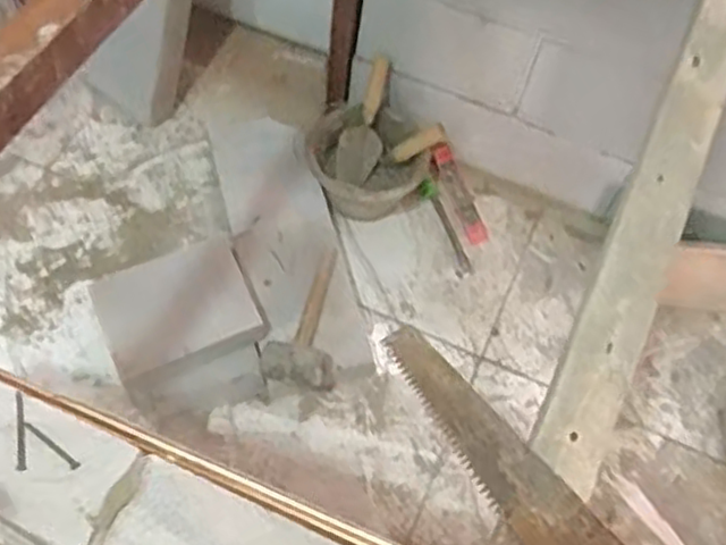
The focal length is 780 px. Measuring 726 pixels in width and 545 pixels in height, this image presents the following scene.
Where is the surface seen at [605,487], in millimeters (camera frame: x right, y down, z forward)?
(425, 378, 1395)

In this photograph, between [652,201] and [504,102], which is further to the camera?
[504,102]

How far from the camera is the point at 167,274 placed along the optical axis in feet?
4.549

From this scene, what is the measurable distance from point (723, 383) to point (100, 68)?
1.362 m

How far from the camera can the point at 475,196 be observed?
1.629 meters

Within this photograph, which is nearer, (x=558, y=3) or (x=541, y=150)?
(x=558, y=3)

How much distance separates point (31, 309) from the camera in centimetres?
146.2

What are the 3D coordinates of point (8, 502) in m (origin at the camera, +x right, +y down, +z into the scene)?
(-0.220, 0.143, 0.474)

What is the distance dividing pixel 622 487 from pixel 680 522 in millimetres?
104

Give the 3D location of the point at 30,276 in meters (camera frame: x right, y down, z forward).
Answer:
(-0.646, 0.008, 1.483)

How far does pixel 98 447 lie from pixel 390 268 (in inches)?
42.82

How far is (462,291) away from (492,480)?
37.45 inches

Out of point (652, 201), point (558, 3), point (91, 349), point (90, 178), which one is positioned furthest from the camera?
point (90, 178)

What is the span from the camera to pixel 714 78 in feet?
2.633

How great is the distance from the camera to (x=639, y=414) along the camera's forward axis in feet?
4.741

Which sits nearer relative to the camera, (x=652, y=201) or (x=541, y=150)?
(x=652, y=201)

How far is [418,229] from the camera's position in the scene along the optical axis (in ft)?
5.200

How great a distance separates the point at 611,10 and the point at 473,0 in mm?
230

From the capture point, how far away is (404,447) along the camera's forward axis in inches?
53.75

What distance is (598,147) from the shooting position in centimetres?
145.4

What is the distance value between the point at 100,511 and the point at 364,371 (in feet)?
3.235

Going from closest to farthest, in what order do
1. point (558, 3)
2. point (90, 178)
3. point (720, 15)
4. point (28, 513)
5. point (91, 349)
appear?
point (28, 513)
point (720, 15)
point (558, 3)
point (91, 349)
point (90, 178)

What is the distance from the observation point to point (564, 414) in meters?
0.630
